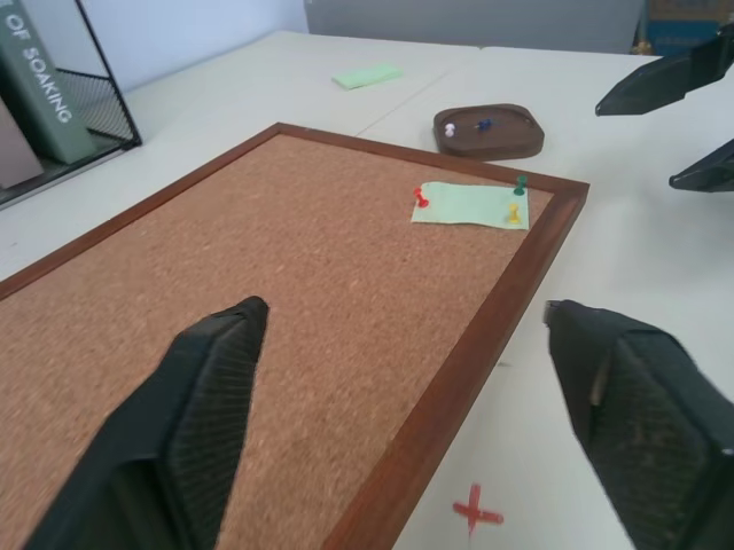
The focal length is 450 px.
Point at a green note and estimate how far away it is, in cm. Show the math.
Position in the image: (483, 205)
Edges: (429, 202), (527, 209)
Apparent span = √((527 − 429)² + (209 − 202)²) = 98 px
True span ≈ 6.5 cm
Distance = focal length × true span ÷ apparent span = 450 × 6.5 ÷ 98 = 29.8 cm
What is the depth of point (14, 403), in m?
0.21
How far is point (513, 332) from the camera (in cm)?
23.3
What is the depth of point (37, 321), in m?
0.26
